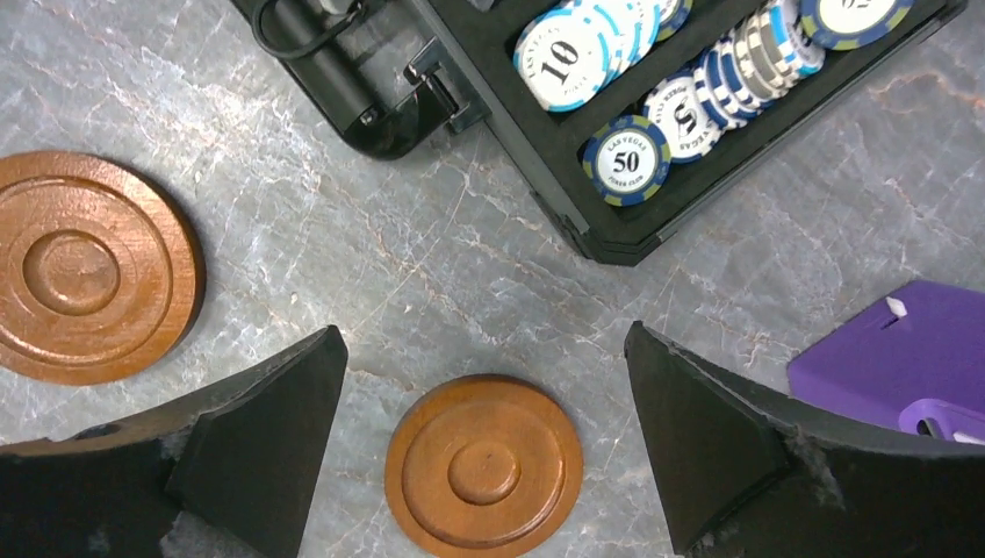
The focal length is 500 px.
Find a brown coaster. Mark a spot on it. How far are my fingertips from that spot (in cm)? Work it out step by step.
Where the fingertips would meet: at (484, 337), depth: about 15.0 cm
Brown coaster: at (100, 262), depth: about 23.3 cm
Forward = object depth - fingertip depth = 23.3 - 15.0 = 8.3 cm
Right of the fingertips: about -18.1 cm
Down from the fingertips: about -2.5 cm
Total distance = sqrt(forward^2 + right^2 + down^2) = sqrt(8.3^2 + (-18.1)^2 + (-2.5)^2) = 20.1 cm
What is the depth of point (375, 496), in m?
0.279
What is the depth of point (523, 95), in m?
0.202
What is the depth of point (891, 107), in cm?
28.0
